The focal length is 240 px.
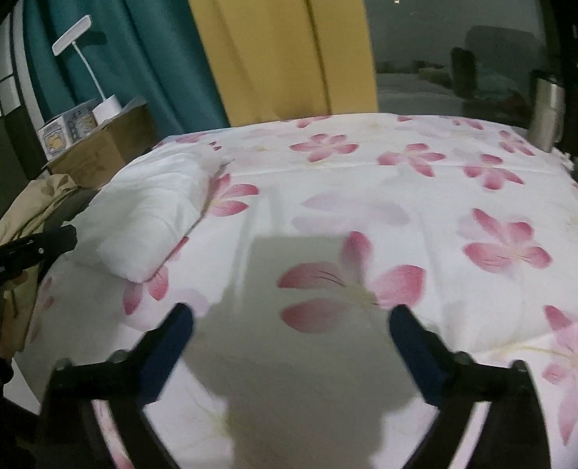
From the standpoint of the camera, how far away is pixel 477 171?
0.227m

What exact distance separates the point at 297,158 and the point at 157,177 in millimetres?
184

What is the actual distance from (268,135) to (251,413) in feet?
1.375

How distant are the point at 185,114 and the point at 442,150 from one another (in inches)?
20.41

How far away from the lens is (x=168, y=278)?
0.662ft

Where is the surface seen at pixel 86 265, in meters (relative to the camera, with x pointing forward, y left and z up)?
(0.240, 0.279, -0.041)

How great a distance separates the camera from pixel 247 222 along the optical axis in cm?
23.8

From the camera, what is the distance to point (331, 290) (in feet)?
0.536

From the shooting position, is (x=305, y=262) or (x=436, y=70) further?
(x=436, y=70)

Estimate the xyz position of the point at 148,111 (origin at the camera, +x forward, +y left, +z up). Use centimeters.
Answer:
(48.4, 36.5, 32.2)

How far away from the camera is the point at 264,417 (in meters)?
0.108

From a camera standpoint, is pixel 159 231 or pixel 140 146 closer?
pixel 159 231

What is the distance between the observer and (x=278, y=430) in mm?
101

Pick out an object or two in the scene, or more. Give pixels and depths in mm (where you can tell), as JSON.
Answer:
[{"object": "white lamp", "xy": [107, 109], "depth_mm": 439}, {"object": "cardboard box", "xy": [106, 148], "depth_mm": 382}, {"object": "metal flask", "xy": [548, 109]}]

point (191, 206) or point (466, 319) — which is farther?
point (191, 206)

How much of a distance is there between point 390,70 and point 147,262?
694mm

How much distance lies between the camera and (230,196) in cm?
27.9

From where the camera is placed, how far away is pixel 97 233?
0.207 meters
